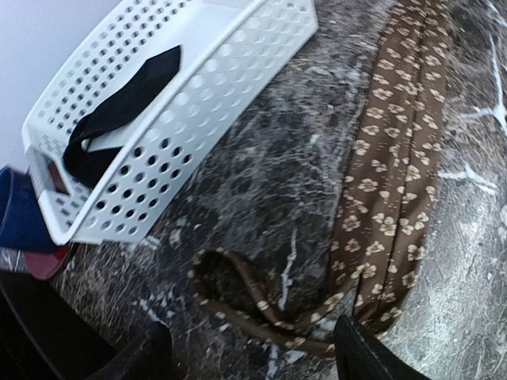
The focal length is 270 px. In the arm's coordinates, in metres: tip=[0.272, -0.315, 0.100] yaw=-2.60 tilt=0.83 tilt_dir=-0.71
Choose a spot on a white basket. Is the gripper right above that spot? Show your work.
White basket: at (236, 43)
Where the gripper would land: (285, 317)
Error right in the picture ≈ -0.012 m
Error up in the picture ≈ 0.170 m
Picture right, in the arm's axes = (cos(yaw), sin(yaw)) = (cos(-2.60), sin(-2.60)) = (-0.857, -0.516)
Picture up, in the arm's axes = (-sin(yaw), cos(yaw)) = (0.516, -0.857)
Move = error right × picture right + error up × picture up = -0.012 × (-0.857, -0.516) + 0.170 × (0.516, -0.857) = (0.098, -0.139) m
Target = tip + move = (0.272, -0.315) + (0.098, -0.139) = (0.370, -0.454) m
Distance to move = √(0.098² + (-0.139)²) = 0.170 m
Lined up (within 0.02 m)? 0.170 ≥ 0.02, so no
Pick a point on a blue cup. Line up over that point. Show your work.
Blue cup: at (24, 229)
Where the gripper would land: (285, 317)
Error right in the picture ≈ -0.246 m
Error up in the picture ≈ 0.056 m
Picture right, in the arm's axes = (cos(yaw), sin(yaw)) = (cos(-2.60), sin(-2.60)) = (-0.857, -0.516)
Picture up, in the arm's axes = (-sin(yaw), cos(yaw)) = (0.516, -0.857)
Move = error right × picture right + error up × picture up = -0.246 × (-0.857, -0.516) + 0.056 × (0.516, -0.857) = (0.240, 0.079) m
Target = tip + move = (0.272, -0.315) + (0.240, 0.079) = (0.512, -0.236) m
Distance to move = √(0.240² + 0.079²) = 0.253 m
Lined up already (within 0.02 m)? 0.253 ≥ 0.02, so no
